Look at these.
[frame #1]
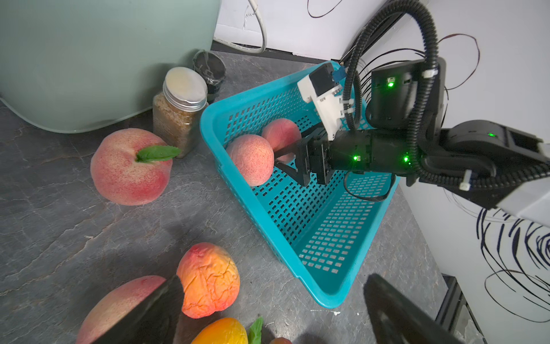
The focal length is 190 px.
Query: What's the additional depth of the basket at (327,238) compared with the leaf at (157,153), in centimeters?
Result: 11.0
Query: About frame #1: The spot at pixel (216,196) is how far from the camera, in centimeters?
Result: 29.5
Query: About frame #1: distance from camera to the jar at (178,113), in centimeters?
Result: 21.0
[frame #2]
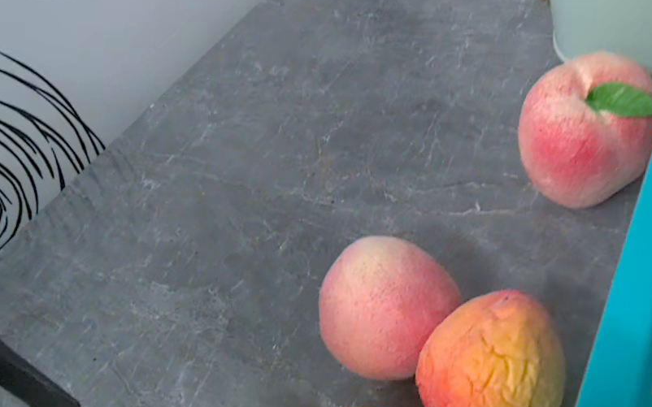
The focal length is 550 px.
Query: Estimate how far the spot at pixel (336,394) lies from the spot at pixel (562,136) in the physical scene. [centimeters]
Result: 18.7
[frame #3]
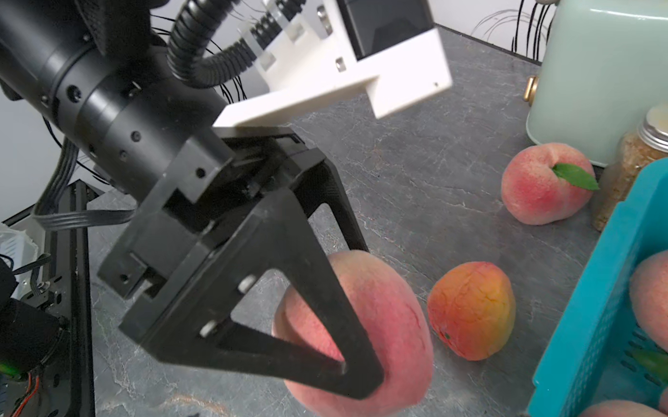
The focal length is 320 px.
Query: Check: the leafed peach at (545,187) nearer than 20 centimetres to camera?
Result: No
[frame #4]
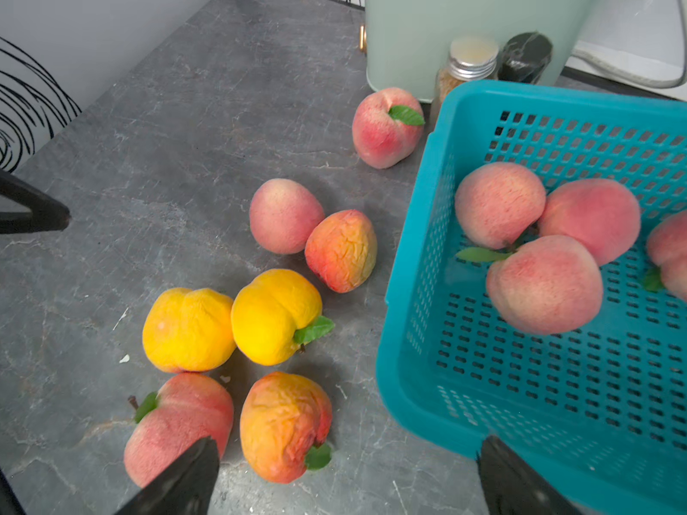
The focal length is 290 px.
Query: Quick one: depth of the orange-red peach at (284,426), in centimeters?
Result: 20.5
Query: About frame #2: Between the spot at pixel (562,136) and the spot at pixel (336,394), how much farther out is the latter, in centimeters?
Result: 5.0
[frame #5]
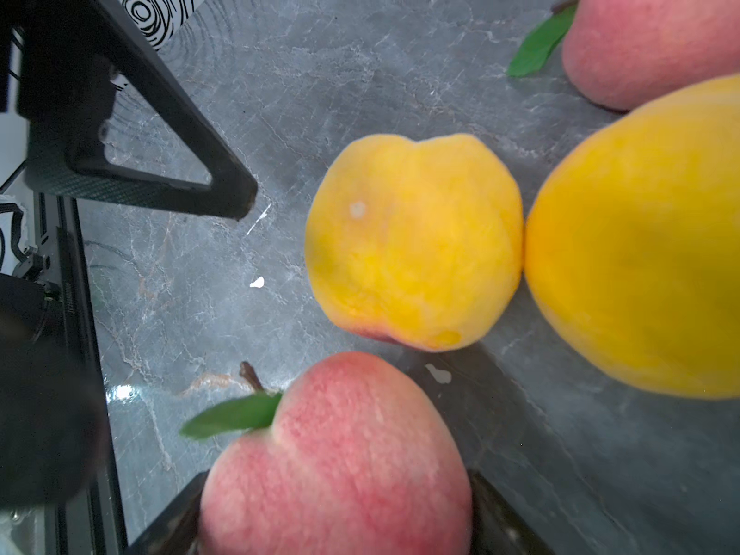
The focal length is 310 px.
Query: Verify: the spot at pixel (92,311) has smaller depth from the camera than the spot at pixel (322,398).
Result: No
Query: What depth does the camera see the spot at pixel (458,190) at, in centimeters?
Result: 9.0
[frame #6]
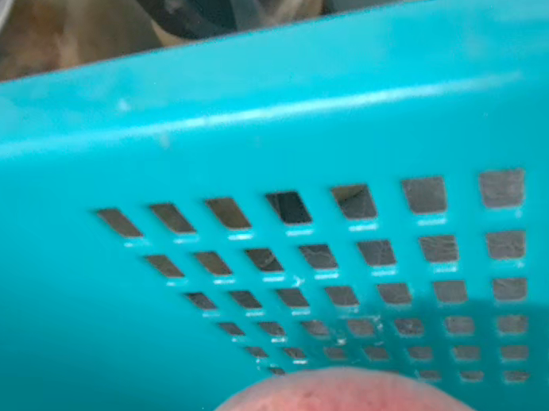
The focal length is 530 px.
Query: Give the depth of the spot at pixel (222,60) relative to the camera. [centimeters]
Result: 7.5
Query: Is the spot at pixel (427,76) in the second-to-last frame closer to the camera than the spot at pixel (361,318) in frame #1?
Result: Yes
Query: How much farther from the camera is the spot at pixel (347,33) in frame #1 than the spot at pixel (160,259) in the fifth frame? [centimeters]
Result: 38.5
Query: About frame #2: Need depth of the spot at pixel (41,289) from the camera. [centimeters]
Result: 53.4
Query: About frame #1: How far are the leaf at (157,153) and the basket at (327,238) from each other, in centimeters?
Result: 27.2
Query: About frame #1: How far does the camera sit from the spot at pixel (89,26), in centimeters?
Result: 14.7
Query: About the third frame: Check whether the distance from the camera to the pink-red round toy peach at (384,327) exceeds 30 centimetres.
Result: No
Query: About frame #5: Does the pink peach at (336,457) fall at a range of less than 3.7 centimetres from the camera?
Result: No
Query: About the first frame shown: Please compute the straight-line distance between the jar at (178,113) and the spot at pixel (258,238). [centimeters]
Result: 20.4
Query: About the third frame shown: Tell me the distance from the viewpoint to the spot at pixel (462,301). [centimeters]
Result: 24.0
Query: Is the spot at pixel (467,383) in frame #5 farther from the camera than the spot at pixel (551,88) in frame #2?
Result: No
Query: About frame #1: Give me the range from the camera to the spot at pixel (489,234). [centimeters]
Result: 50.0
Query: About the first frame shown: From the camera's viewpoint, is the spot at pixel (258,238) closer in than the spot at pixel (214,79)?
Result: No
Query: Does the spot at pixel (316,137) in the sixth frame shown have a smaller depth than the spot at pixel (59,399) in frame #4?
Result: Yes
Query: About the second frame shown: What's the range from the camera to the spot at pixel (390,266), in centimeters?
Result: 27.0
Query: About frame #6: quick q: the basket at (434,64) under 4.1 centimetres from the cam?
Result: No
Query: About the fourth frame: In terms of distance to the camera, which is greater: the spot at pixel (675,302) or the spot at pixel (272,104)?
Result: spot at pixel (272,104)
